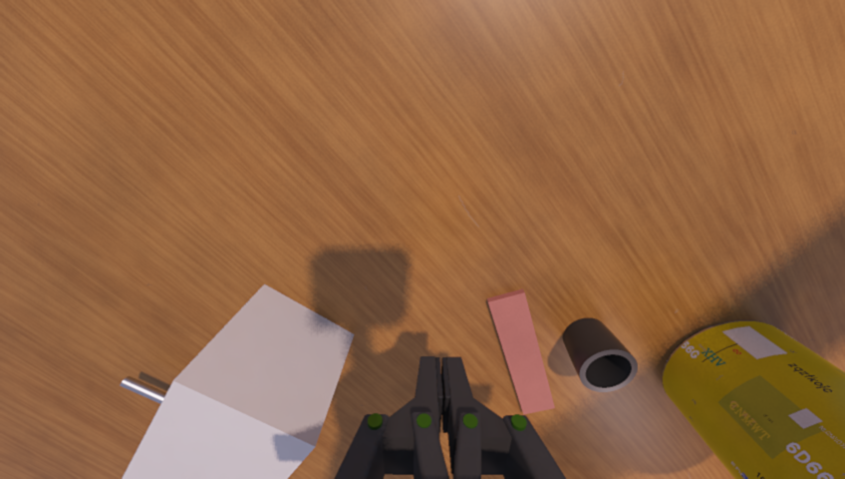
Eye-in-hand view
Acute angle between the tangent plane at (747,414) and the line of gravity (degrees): 0
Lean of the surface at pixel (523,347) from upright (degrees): 90
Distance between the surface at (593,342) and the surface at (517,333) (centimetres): 4
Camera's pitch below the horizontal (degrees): 67
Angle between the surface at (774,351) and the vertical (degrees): 0
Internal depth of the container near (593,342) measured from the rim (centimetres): 3
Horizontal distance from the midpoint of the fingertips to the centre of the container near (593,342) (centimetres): 10
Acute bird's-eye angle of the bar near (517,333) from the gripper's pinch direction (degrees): 70
